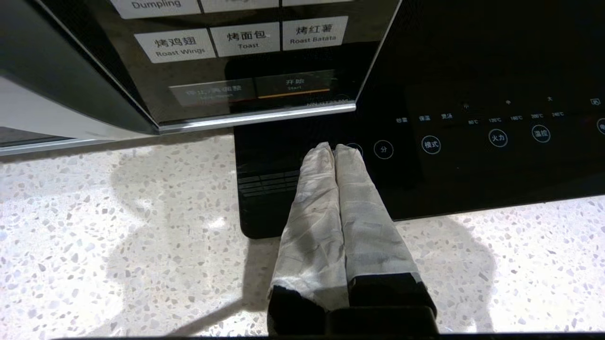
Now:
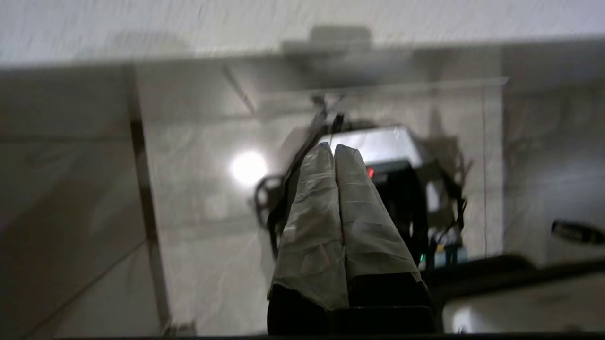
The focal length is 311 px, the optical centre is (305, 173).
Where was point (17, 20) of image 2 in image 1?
out of view
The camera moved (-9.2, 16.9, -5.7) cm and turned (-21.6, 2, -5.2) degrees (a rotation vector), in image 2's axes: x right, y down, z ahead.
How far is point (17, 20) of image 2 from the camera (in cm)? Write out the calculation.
In image 1: out of view, so can't triangulate
Estimated depth ≈ 20.2 cm
